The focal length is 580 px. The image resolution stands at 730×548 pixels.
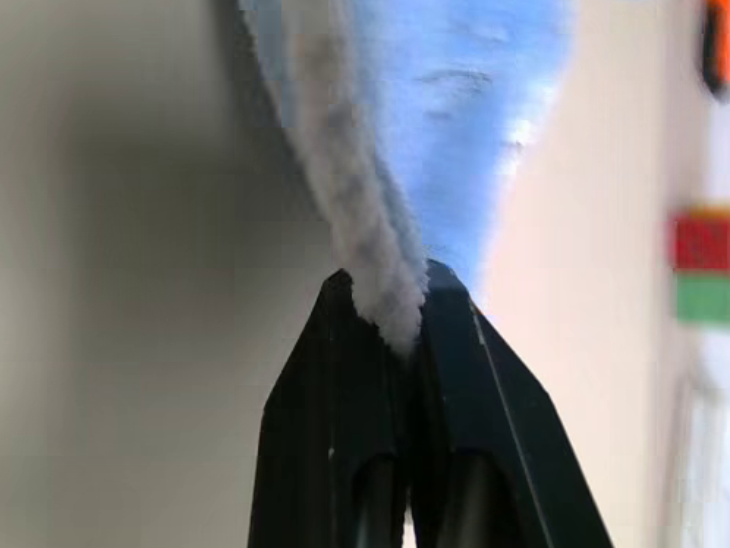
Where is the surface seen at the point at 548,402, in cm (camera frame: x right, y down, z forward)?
(2.1, 1.4, 6.8)

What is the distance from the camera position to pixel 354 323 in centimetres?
6.8

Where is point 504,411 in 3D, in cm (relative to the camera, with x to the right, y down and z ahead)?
(1.5, 1.5, 6.4)

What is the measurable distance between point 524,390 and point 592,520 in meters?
0.014

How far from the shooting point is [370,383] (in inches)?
2.52

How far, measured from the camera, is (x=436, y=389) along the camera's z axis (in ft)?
0.211

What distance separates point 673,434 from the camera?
43.0 cm

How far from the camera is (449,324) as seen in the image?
0.226ft

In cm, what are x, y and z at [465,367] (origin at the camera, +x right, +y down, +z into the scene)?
(1.1, 1.0, 6.6)

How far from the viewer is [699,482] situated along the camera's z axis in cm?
44.6

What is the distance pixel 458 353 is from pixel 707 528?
465mm

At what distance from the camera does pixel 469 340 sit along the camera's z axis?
0.224 ft

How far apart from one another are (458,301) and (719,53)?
547 millimetres

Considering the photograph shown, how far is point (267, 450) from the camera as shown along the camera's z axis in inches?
2.39

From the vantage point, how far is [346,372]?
6.4cm
